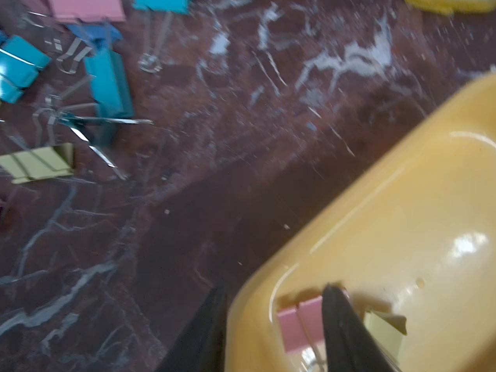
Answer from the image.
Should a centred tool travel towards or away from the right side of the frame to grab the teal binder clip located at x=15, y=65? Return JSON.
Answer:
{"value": "away from"}
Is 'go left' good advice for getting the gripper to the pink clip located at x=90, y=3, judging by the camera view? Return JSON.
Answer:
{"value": "yes"}
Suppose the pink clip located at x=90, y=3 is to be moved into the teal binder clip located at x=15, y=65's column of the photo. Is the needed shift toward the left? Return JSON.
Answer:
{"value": "yes"}
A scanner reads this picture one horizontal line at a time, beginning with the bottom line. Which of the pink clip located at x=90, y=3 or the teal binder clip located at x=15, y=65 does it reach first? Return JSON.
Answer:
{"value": "the teal binder clip"}
